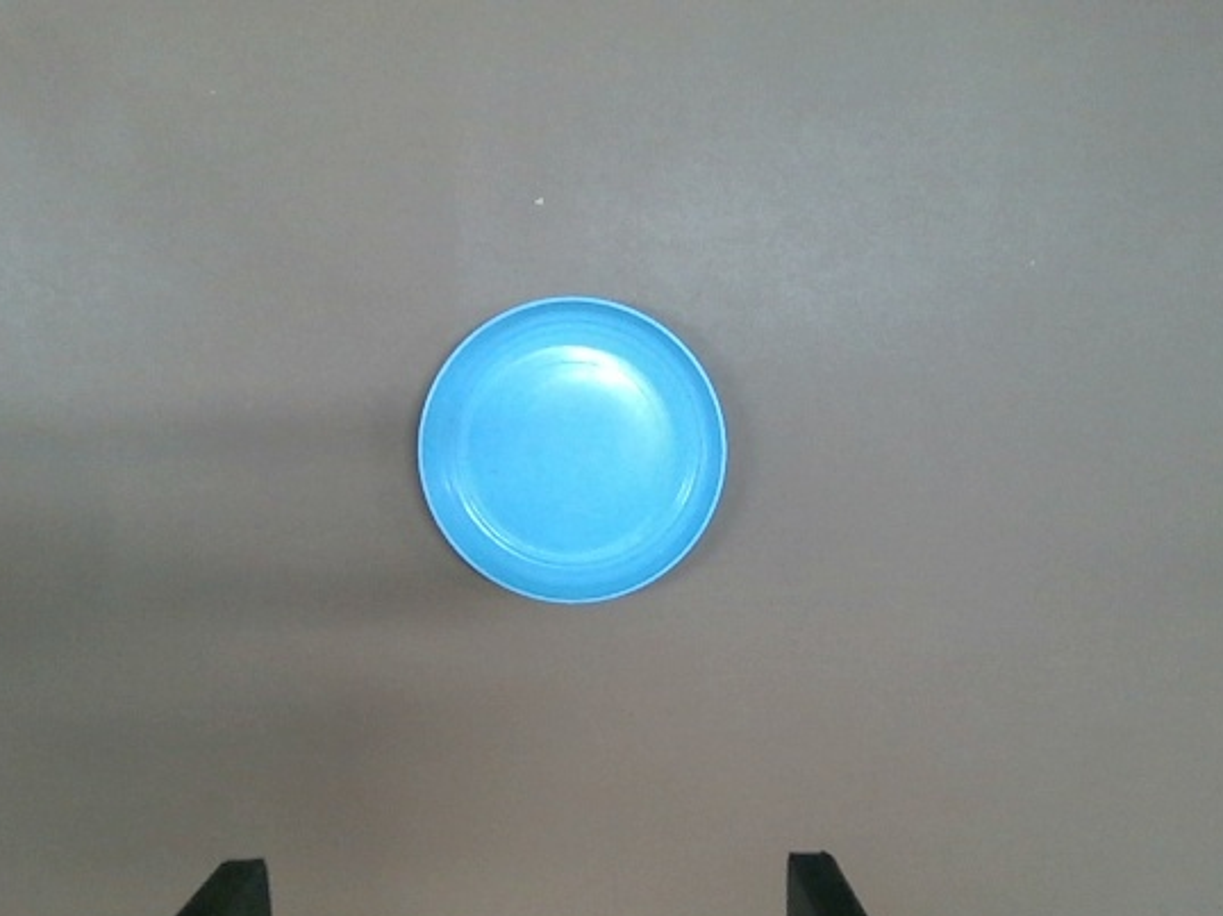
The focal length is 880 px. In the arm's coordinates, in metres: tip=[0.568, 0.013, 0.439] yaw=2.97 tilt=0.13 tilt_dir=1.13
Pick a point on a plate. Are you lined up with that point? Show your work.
Plate: at (573, 448)
Where the gripper would land: (585, 486)
Offset right in the image: about -0.006 m
Offset up in the image: about 0.025 m
Image right, in the arm's axes = (cos(yaw), sin(yaw)) = (cos(2.97), sin(2.97)) = (-0.985, 0.171)
Image up, in the arm's axes = (-sin(yaw), cos(yaw)) = (-0.171, -0.985)
Move = offset right * image right + offset up * image up = -0.006 * (-0.985, 0.171) + 0.025 * (-0.171, -0.985) = (0.002, -0.026) m
New position = tip + move = (0.568, 0.013) + (0.002, -0.026) = (0.570, -0.013) m
Distance to move = sqrt(0.002^2 + (-0.026)^2) = 0.026 m
Lined up (within 0.02 m)? 0.026 >= 0.02, so no
